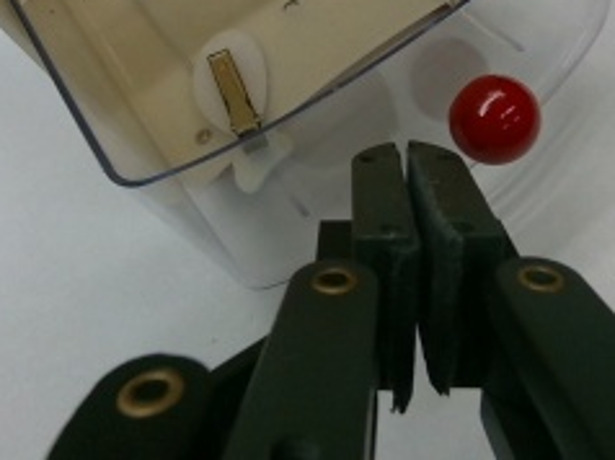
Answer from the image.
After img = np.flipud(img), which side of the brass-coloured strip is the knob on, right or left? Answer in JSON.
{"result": "right"}
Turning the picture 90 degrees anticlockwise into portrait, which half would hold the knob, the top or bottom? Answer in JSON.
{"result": "top"}
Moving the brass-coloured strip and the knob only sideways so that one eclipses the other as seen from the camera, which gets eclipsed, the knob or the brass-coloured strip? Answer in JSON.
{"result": "the brass-coloured strip"}
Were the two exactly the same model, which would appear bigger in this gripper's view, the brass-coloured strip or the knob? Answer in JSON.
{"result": "the knob"}
